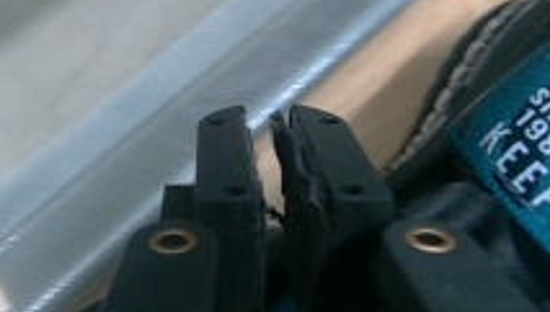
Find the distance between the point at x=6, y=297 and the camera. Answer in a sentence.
The depth of the point at x=6, y=297 is 5.6 in.

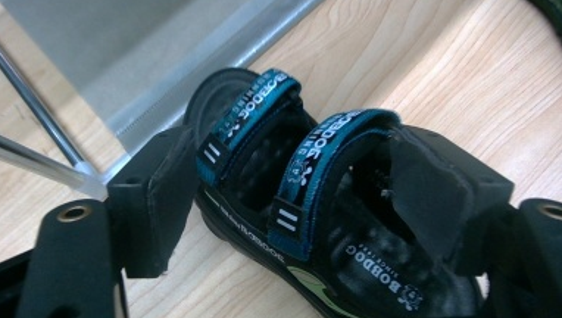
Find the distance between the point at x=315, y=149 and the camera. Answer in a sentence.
The depth of the point at x=315, y=149 is 4.4 in.

